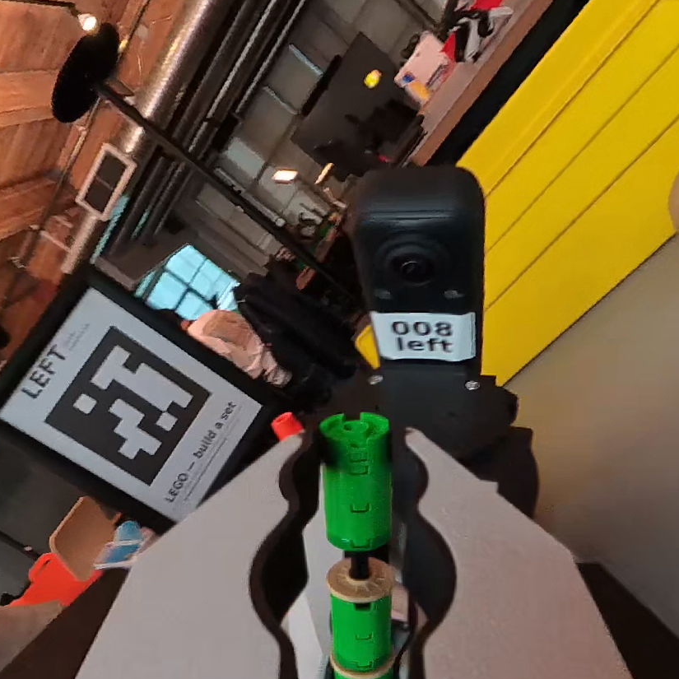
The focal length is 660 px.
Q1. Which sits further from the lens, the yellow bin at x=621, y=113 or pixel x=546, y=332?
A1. Pixel x=546, y=332.

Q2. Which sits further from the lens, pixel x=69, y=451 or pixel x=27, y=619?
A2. Pixel x=69, y=451.

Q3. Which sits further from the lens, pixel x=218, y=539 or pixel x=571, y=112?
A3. Pixel x=571, y=112.

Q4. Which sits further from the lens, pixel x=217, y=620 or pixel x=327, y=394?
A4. Pixel x=327, y=394.

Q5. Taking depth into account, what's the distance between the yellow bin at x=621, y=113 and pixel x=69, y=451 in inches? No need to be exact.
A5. Around 28in.

